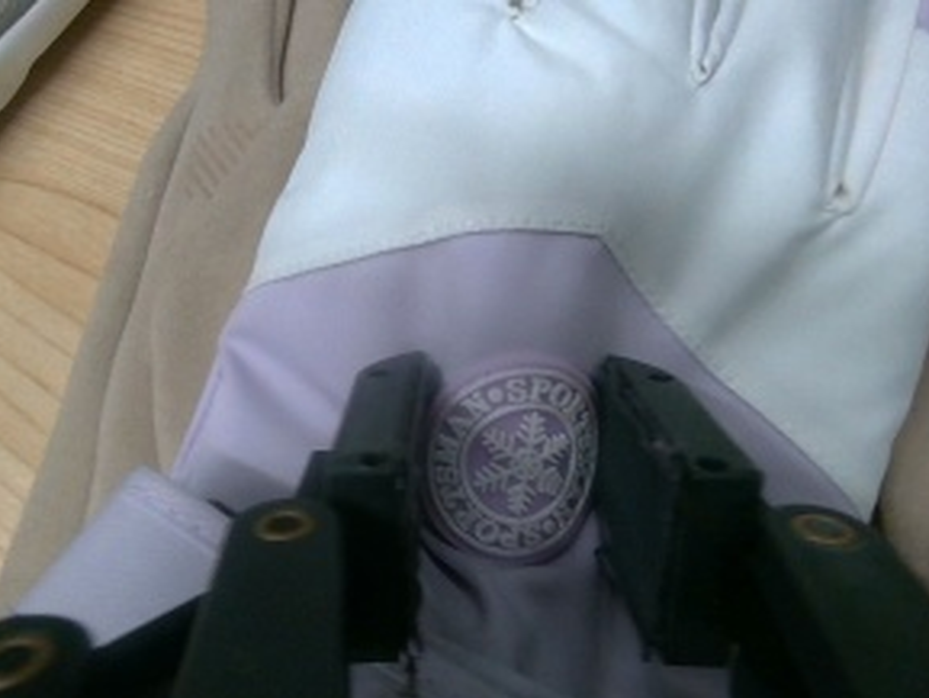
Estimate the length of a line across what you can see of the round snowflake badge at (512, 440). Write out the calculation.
Real span ≈ 2.5 cm
Edges: (512, 371), (512, 558)
Span in pixels = 558 - 371 = 187 px
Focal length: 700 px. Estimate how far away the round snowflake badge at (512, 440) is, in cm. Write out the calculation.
Distance from the camera = focal length * real span / span in pixels = 700 * 2.5 / 187 = 9.4 cm
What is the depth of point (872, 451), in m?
0.092
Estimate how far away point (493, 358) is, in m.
0.095
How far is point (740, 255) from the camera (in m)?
0.096
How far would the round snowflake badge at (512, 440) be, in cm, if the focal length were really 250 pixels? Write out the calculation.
Distance from the camera = focal length * real span / span in pixels = 250 * 2.5 / 187 = 3.3 cm
